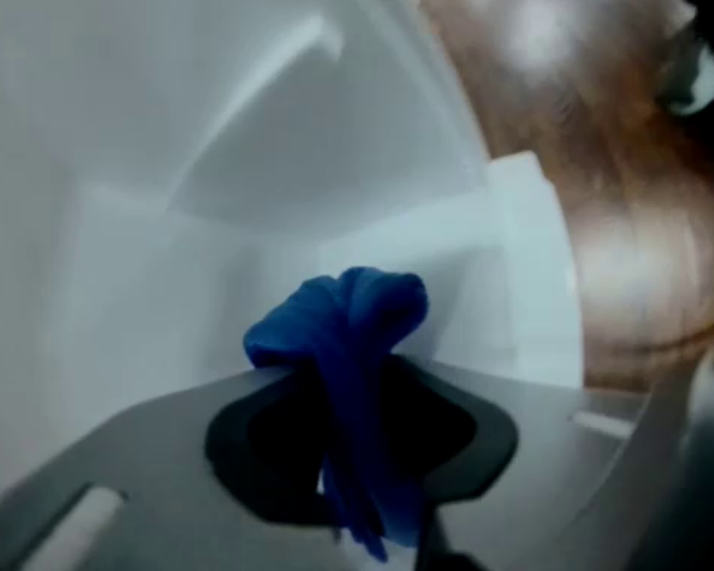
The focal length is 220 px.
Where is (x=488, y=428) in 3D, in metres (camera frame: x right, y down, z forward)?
(0.036, 0.041, 0.055)

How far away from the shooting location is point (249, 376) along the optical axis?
0.084 metres

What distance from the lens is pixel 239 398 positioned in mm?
67

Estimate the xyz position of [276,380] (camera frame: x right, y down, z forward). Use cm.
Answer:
(-3.0, 3.7, 8.1)

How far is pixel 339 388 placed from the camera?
0.096 m

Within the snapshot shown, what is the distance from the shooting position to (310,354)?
98 mm

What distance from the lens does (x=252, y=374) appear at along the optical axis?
85mm

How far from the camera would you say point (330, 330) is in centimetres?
9.9

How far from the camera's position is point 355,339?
101 mm

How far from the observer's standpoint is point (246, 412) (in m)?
0.062

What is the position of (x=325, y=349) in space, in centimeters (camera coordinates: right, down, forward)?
(-1.3, 2.8, 9.6)

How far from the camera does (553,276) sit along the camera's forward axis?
0.121 meters

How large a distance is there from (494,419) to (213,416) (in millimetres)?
81
